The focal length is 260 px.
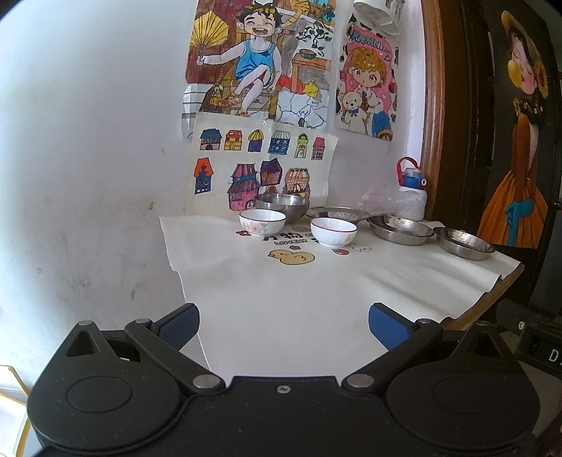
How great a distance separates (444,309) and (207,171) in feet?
1.696

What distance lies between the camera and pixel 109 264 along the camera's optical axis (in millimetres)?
501

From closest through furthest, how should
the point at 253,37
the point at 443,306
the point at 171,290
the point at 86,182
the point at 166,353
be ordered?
the point at 166,353
the point at 443,306
the point at 86,182
the point at 253,37
the point at 171,290

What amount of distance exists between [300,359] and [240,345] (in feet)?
0.177

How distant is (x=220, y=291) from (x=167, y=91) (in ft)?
1.413

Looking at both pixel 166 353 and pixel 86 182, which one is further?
pixel 86 182

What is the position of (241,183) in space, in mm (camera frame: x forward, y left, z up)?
(591, 98, 138)

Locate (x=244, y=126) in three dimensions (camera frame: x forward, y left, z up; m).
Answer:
(0.544, 0.089, 0.262)

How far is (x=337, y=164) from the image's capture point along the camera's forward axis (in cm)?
69.9

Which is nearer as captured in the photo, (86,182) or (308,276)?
(308,276)

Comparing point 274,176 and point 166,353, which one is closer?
point 166,353

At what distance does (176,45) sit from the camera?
40.2 cm

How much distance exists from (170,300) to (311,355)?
0.495 m

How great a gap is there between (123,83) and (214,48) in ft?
0.673

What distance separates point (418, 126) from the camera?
2.448ft

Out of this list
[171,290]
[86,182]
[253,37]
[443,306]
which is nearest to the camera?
[443,306]

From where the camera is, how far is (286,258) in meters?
0.401

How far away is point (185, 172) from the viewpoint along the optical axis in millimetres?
523

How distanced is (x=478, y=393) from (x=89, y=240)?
0.638 metres

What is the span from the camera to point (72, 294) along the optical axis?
0.469m

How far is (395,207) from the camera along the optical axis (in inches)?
22.67

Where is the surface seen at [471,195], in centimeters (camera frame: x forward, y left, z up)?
(82.2, -73.5, 18.7)

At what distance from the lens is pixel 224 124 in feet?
1.715
